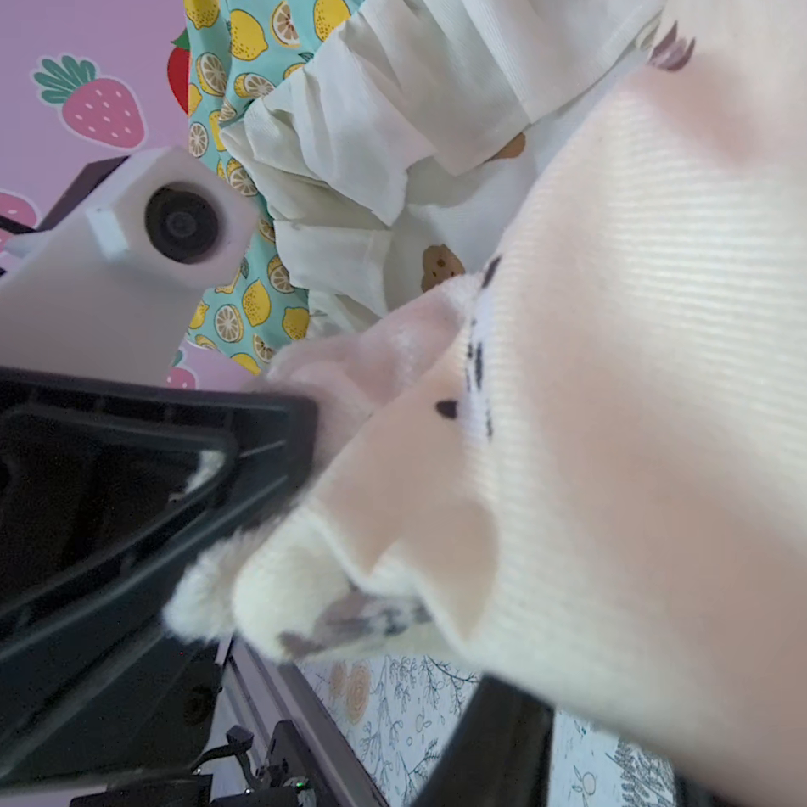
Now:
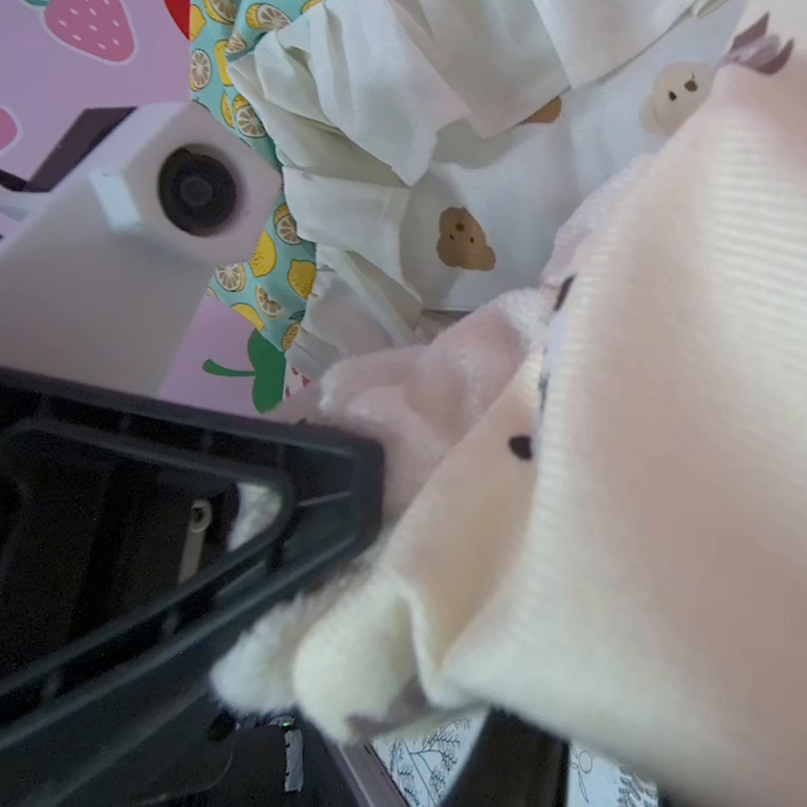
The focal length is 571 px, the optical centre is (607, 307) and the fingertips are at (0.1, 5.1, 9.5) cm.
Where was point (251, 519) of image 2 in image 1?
[203, 475]
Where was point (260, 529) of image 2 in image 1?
[208, 479]
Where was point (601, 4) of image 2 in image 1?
[551, 45]
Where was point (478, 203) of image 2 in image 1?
[456, 238]
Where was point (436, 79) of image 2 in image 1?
[403, 123]
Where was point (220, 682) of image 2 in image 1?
[169, 613]
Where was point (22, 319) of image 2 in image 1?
[23, 338]
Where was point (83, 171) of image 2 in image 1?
[80, 210]
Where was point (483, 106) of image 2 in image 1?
[451, 146]
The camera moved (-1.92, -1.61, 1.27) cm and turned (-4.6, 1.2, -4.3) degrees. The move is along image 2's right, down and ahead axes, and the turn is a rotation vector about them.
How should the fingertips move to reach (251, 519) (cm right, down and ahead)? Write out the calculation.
Same point in image 1: (203, 475)
Lens distortion: small
Without the rotation = (203, 475) rotated by (4.6, -1.2, 4.3) degrees = (183, 398)
Disparity in y = 398 − 519 = -121 px
Pixels from centre = 398 − 307 = 91 px
Depth = (focal length × move down − pixels from centre × move ahead) ÷ disparity = (571 × (-1.61) − 91 × 1.27) ÷ (-121) = (-919.31 − 115.57) ÷ (-121) = -1034.88 ÷ (-121) = 8.6 cm
Right of the camera ≈ -5.4 cm
Down from the camera ≈ 3.0 cm
Offset = (right, down, depth) − fingertips = (-5.4, 3.0, 8.6) − (0.1, 5.1, 9.5) = (-5.5, -2.1, -0.9) cm
Would the fingertips close on that exact spot? no
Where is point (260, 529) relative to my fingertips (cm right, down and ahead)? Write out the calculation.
Same point in image 1: (208, 479)
Lens distortion: small
Without the rotation = (208, 479) rotated by (4.6, -1.2, 4.3) degrees = (188, 402)
Disparity in y = 402 − 529 = -127 px
Pixels from centre = 402 − 307 = 95 px
Depth = (focal length × move down − pixels from centre × move ahead) ÷ disparity = (571 × (-1.61) − 95 × 1.27) ÷ (-127) = (-919.31 − 120.65) ÷ (-127) = -1039.96 ÷ (-127) = 8.2 cm
Right of the camera ≈ -5.0 cm
Down from the camera ≈ 3.0 cm
Offset = (right, down, depth) − fingertips = (-5.0, 3.0, 8.2) − (0.1, 5.1, 9.5) = (-5.1, -2.1, -1.3) cm
Would the fingertips close on that exact spot? no
